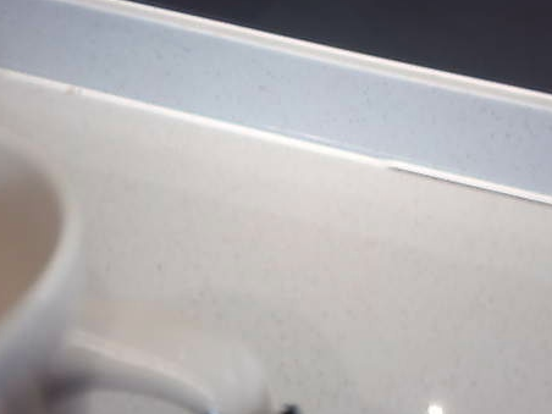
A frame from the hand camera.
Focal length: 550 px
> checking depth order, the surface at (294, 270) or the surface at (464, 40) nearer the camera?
the surface at (294, 270)
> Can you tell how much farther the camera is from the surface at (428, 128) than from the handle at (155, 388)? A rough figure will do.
124 millimeters
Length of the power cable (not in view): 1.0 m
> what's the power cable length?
The power cable is 1.0 m long.
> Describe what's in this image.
A blurry close-up of a pale speckled surface with a raised edge along the top, a dark area beyond it, and a white mug-like object with a handle at the lower left.
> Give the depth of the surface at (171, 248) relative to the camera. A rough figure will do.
233 millimeters
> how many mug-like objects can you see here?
Just one
